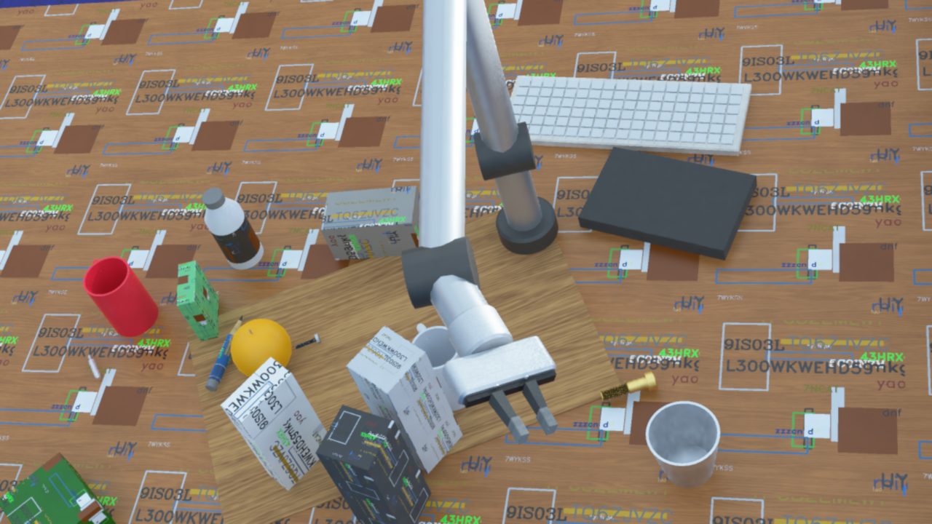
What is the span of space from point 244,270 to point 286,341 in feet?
0.676

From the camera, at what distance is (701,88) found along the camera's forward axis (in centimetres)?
201.1

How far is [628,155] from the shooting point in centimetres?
195.7

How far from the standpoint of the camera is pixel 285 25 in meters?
2.328

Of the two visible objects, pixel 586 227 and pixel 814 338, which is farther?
pixel 586 227

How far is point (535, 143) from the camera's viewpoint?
6.668 ft

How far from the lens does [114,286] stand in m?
1.993

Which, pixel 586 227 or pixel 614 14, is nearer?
pixel 586 227

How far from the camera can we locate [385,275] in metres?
1.950

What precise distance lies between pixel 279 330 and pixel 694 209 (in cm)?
59.0

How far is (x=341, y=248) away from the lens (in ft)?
6.437

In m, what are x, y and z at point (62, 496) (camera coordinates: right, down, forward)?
(-0.524, 0.305, 1.779)

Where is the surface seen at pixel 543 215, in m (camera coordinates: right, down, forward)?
(0.108, -0.064, 1.906)

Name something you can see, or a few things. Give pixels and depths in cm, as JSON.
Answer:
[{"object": "bottle", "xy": [231, 230], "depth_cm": 195.1}, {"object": "bolt", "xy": [632, 386], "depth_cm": 172.9}]

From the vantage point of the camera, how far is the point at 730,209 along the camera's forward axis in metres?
1.859

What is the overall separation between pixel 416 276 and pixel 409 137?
0.721 meters

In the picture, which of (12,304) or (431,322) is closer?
(431,322)

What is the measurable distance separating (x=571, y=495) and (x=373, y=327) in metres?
0.390
